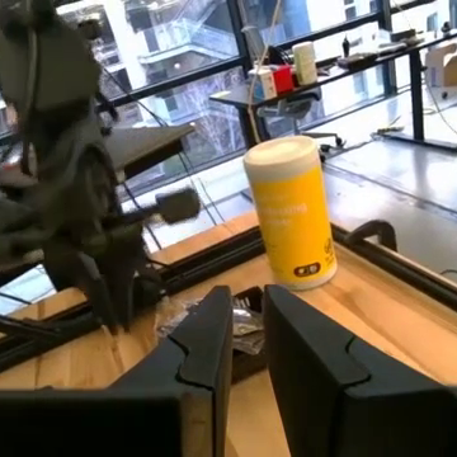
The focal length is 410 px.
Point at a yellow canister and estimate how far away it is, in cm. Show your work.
Position in the image: (293, 215)
Edge pixels: (277, 139), (309, 288)
Size in the image = sqrt((309 - 277)**2 + (288 - 139)**2) = 152 px
Actual size ~ 22.8 cm
Depth = focal length * actual size / size in the image = 410 * 22.8 / 152 = 61.5 cm
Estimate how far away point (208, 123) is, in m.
3.724
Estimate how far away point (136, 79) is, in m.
3.544
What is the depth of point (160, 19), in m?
3.470
